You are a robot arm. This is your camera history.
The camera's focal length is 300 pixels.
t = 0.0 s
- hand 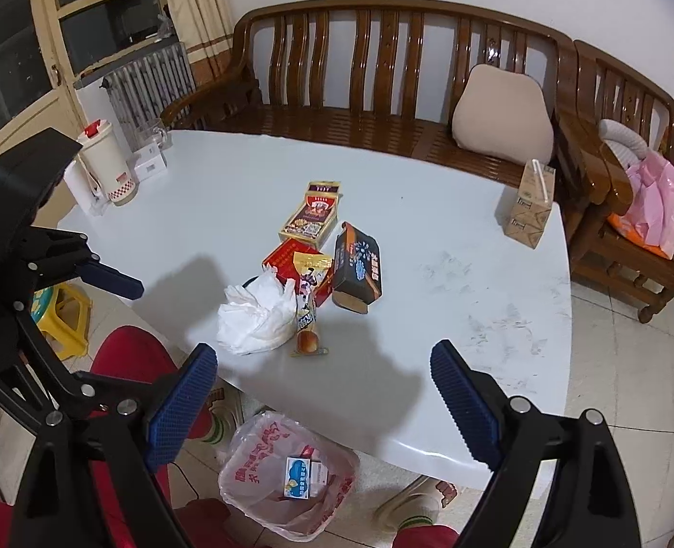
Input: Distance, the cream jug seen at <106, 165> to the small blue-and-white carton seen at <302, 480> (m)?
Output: The distance of the cream jug seen at <106, 165> from the small blue-and-white carton seen at <302, 480> is about 0.832 meters.
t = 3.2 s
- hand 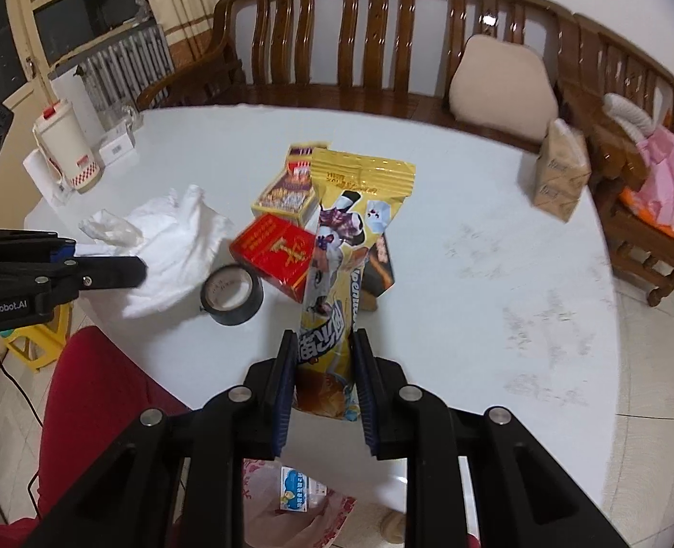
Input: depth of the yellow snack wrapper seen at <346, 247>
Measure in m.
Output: Along the camera's viewing axis, the yellow snack wrapper seen at <346, 247> is 0.097 meters out.
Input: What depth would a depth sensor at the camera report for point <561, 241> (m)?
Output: The camera depth at point <561, 241> is 0.265 meters.
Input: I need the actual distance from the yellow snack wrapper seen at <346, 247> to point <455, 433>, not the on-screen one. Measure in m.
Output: The direct distance between the yellow snack wrapper seen at <346, 247> and point <455, 433> works out to 0.067 meters.
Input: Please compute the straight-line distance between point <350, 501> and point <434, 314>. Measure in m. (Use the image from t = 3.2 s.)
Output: A string stretched from point <350, 501> to point <434, 314> would measure 0.359 meters.
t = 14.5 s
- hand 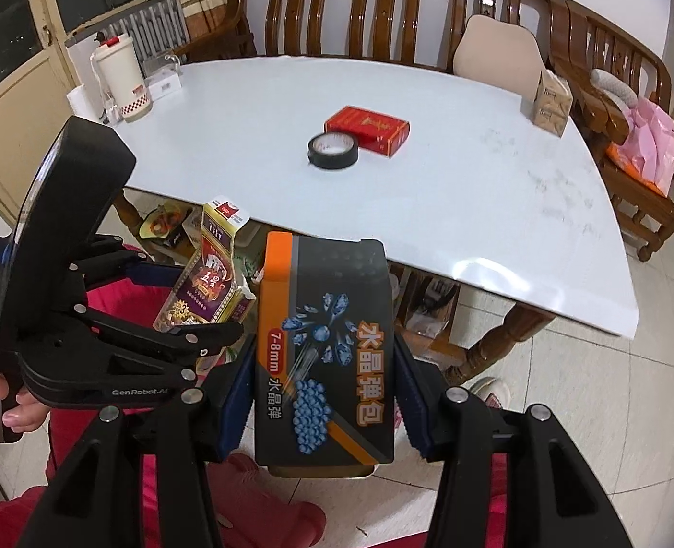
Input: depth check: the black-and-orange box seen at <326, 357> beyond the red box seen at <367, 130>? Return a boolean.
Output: false
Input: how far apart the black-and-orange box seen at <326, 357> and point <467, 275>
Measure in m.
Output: The black-and-orange box seen at <326, 357> and point <467, 275> are 0.172 meters apart.
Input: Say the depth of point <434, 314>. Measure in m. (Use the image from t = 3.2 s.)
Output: The camera sees point <434, 314> at a depth of 0.232 meters.
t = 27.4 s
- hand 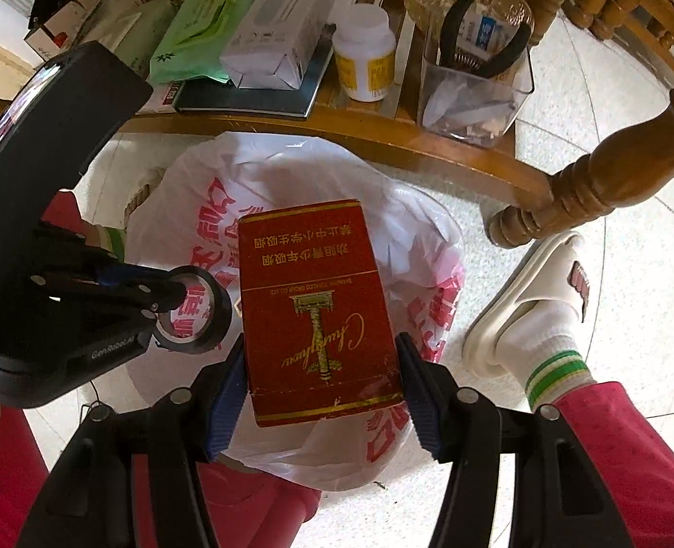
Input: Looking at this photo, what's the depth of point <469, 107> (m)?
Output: Seen from the camera, point <469, 107> lies at a depth of 0.183 meters.
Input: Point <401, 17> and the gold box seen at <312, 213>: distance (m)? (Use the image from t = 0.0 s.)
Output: Going straight from point <401, 17> to the gold box seen at <312, 213> covers 1.208 meters.
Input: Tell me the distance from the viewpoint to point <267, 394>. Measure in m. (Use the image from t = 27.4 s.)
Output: From the lens, point <267, 394> is about 0.094 meters away.
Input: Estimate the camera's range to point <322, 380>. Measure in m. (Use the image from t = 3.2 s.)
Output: The estimated depth of point <322, 380> from the camera is 0.100 meters.
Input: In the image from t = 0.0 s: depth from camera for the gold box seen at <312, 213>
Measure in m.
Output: The gold box seen at <312, 213> sits 0.413 meters from the camera.
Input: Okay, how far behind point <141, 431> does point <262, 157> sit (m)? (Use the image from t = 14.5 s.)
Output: Subtracting the depth of point <141, 431> from that of point <262, 157> gives 0.260 meters.
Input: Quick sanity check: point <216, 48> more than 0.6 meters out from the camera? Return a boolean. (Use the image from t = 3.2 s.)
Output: true
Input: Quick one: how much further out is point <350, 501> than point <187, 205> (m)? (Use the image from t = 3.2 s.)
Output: The extra depth of point <350, 501> over point <187, 205> is 0.207 meters.
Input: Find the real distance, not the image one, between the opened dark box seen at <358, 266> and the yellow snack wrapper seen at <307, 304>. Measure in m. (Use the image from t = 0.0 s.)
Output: Taking depth into account, the opened dark box seen at <358, 266> and the yellow snack wrapper seen at <307, 304> are 0.072 meters apart.
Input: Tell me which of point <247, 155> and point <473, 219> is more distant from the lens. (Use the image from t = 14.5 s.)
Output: For point <247, 155> versus point <473, 219>, the deeper object is point <247, 155>.
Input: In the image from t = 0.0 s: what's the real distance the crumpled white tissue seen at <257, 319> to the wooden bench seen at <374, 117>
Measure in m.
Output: Straight-line distance, the crumpled white tissue seen at <257, 319> to the wooden bench seen at <374, 117>: 1.199 meters.
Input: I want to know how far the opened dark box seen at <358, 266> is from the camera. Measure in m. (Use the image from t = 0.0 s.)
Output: The range from the camera to the opened dark box seen at <358, 266> is 0.319 meters.
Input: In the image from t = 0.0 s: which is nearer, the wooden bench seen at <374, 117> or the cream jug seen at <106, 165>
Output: For the wooden bench seen at <374, 117> versus the cream jug seen at <106, 165>, closer to the camera is the cream jug.
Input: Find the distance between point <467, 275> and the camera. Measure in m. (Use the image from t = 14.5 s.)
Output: Point <467, 275> is at a depth of 0.227 meters.
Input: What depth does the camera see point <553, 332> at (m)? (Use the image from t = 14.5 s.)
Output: Point <553, 332> lies at roughly 0.697 meters from the camera.
